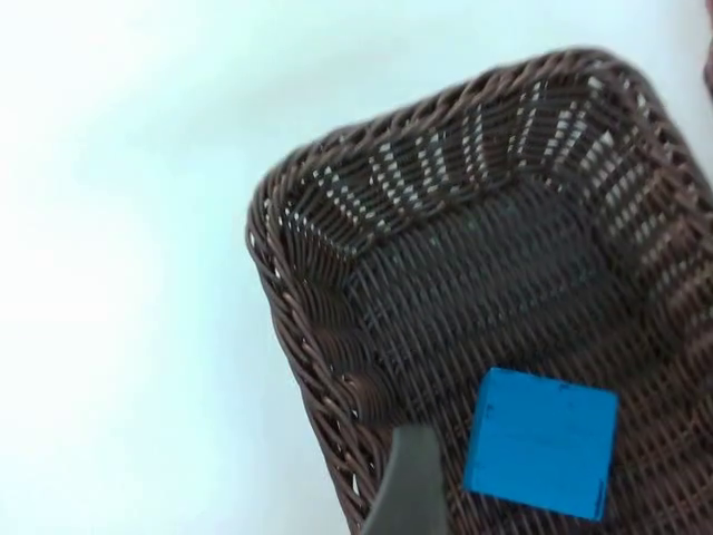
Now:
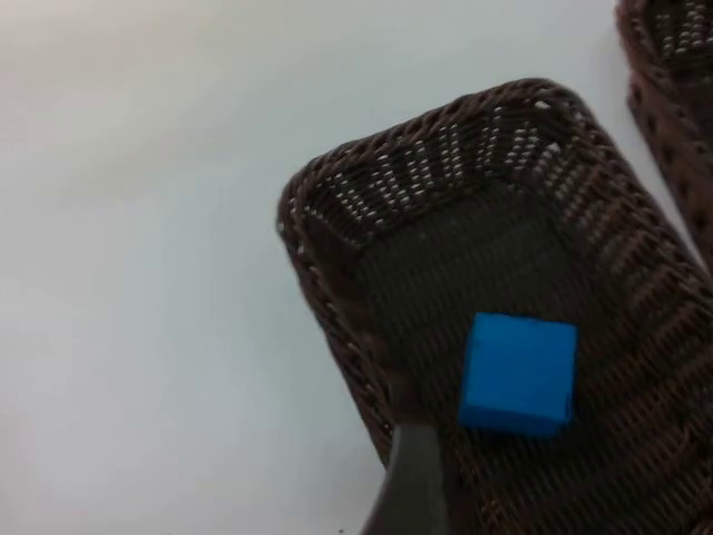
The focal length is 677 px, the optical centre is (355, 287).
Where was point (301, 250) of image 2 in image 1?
[274, 271]
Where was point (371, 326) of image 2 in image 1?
[361, 361]
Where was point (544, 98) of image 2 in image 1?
[597, 75]
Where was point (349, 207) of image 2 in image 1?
[342, 208]
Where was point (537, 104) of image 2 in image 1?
[588, 81]
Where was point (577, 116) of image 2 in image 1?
[639, 101]
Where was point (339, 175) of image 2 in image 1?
[328, 170]
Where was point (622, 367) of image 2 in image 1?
[671, 425]
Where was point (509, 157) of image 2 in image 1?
[549, 147]
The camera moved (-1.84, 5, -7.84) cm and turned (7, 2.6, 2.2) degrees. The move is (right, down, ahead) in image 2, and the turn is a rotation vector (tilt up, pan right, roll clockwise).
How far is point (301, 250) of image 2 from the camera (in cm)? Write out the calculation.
In image 1: (274, 271)
Lens distortion: small
Corrected for the turn = (274, 271) rotated by (-7, -2.6, -2.2) degrees = (243, 358)
Parallax in y = 358 - 250 = 108 px
Pixels from centre = 358 - 287 = 71 px
Depth = (focal length * move down - pixels from centre * move ahead) / parallax = (677 * 5 - 71 * (-7.84)) / 108 = (3385 - (-556.64)) / 108 = 3941.64 / 108 = 36.5 cm
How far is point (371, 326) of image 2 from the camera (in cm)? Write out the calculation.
In image 1: (361, 361)
Lens distortion: small
Corrected for the turn = (361, 361) rotated by (-7, -2.6, -2.2) degrees = (335, 447)
Parallax in y = 447 - 326 = 121 px
Pixels from centre = 447 - 287 = 160 px
Depth = (focal length * move down - pixels from centre * move ahead) / parallax = (677 * 5 - 160 * (-7.84)) / 121 = (3385 - (-1254.4)) / 121 = 4639.4 / 121 = 38.3 cm
